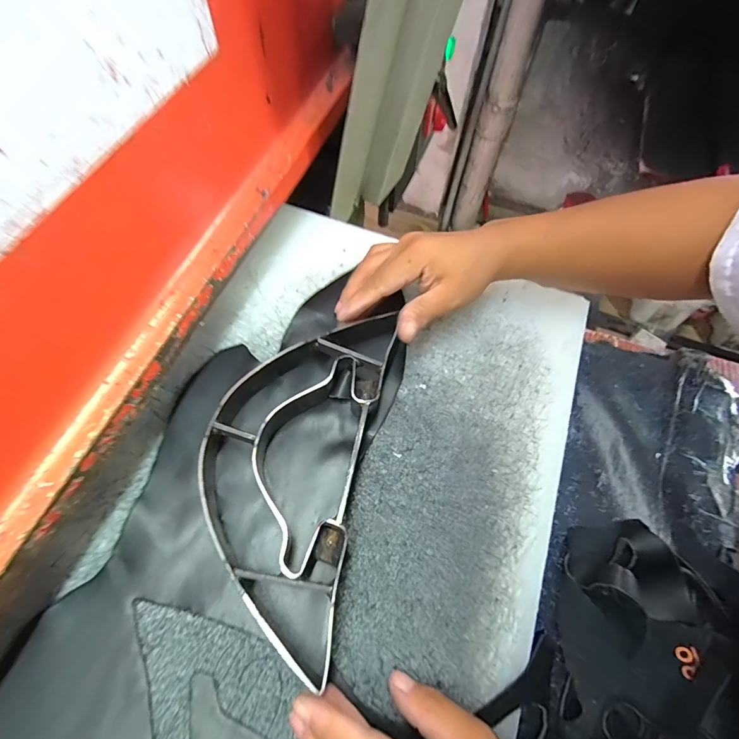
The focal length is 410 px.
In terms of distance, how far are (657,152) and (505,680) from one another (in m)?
1.81

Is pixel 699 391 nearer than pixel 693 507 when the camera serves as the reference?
No

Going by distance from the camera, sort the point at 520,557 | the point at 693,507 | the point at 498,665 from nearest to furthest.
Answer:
1. the point at 498,665
2. the point at 520,557
3. the point at 693,507

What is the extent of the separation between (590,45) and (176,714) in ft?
5.52

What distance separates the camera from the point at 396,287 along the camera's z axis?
329mm

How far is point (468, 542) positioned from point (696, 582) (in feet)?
0.56

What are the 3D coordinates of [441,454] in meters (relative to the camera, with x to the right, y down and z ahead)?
(0.057, 0.068, 0.328)

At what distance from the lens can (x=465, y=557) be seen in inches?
11.64

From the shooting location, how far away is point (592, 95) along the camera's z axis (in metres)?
1.34

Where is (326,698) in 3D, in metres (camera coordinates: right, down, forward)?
(-0.024, 0.185, 0.231)

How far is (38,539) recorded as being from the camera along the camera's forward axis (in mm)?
236

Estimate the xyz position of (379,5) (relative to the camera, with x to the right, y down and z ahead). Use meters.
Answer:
(0.007, -0.276, 0.311)

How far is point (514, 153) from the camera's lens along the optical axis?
62.53 inches

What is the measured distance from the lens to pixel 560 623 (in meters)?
0.30

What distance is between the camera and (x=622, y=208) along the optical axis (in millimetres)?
327

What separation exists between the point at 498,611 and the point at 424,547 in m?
0.06

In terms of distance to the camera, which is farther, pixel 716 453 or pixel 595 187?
pixel 595 187

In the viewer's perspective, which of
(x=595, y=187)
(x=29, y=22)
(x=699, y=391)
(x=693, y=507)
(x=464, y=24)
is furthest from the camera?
(x=595, y=187)

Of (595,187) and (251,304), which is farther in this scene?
(595,187)

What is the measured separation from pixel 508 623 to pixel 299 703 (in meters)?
0.14

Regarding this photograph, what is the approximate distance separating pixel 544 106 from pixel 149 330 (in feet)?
5.12

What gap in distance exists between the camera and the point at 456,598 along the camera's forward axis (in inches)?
11.17

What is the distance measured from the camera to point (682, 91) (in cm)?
127.3
